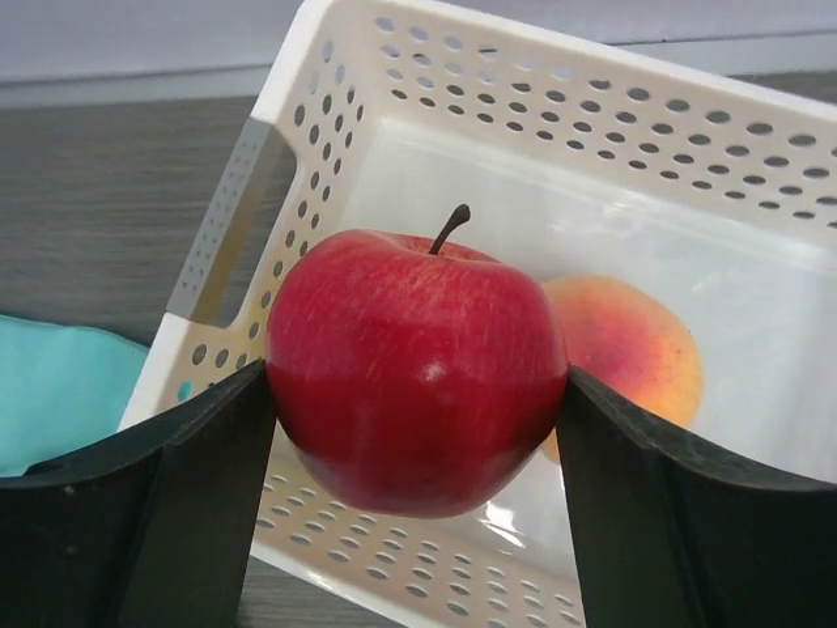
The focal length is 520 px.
Seen from the camera, of the red apple and the white basket the further one is the white basket.
The estimated width of the red apple is 0.071 m.
